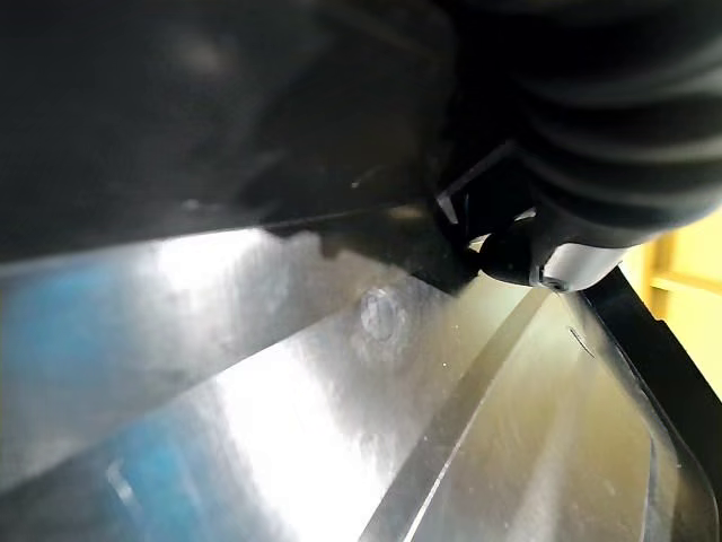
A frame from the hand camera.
the spot at (x=239, y=106) observed depth: 4.1 cm
the spot at (x=573, y=462) distance from lens: 8.7 cm
the spot at (x=487, y=337) depth estimate: 8.8 cm
estimated depth of the spot at (x=480, y=360): 8.2 cm
the spot at (x=149, y=125) observed depth: 3.8 cm
lens-to-spot at (x=381, y=218) distance: 7.0 cm
camera-to-spot at (x=297, y=375) distance: 4.8 cm
